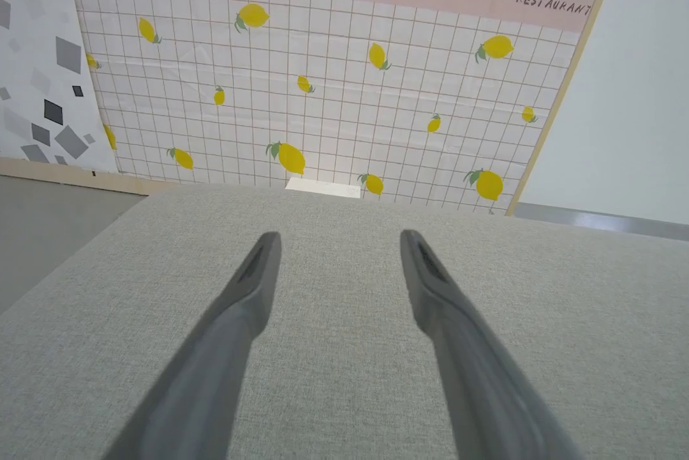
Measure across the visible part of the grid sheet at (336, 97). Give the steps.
Actual span ≈ 122.3 cm
Endpoints: (92, 73), (546, 119)
Span in the image = √((546 − 92)² + (119 − 73)²) = 456 px
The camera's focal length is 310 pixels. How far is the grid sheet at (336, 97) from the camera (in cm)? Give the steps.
Depth = focal length × actual span / span in the image = 310 × 122.3 / 456 = 83.1 cm
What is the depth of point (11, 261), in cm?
77.6
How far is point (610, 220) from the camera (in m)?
1.115
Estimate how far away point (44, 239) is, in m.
0.850
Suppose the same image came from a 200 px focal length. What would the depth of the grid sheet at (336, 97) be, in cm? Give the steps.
Depth = focal length × actual span / span in the image = 200 × 122.3 / 456 = 53.6 cm
